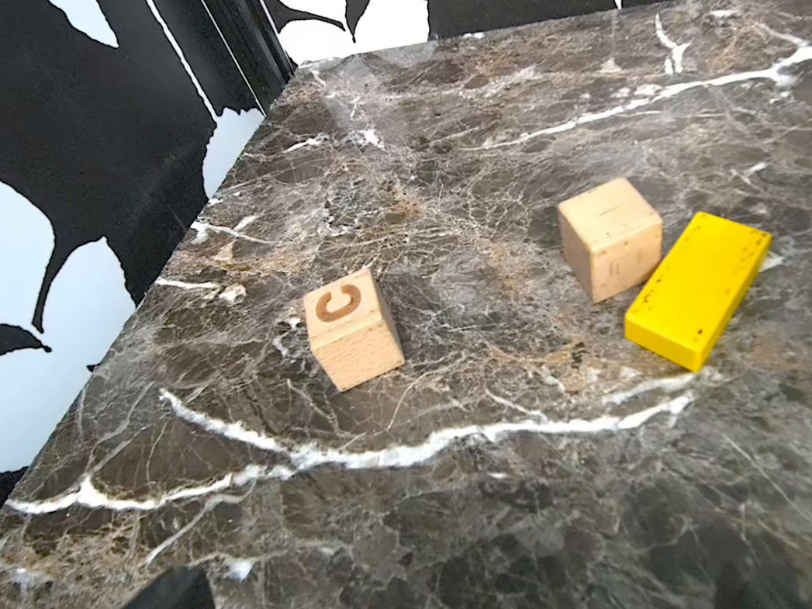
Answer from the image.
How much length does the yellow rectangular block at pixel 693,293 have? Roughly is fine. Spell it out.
six centimetres

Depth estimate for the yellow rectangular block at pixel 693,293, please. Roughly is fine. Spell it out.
nineteen centimetres

